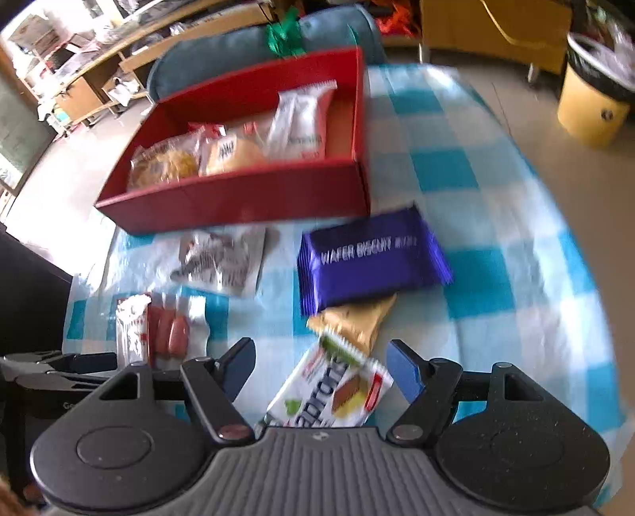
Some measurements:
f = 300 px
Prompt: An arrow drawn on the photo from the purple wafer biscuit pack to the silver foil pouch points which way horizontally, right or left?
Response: Left

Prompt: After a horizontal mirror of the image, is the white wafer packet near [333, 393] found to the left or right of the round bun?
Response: Left

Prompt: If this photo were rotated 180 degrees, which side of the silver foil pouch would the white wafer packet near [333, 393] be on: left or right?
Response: Left

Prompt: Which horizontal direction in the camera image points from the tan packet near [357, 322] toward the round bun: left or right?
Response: Left

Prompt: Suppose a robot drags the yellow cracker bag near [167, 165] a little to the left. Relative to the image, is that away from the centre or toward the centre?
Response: Away from the centre

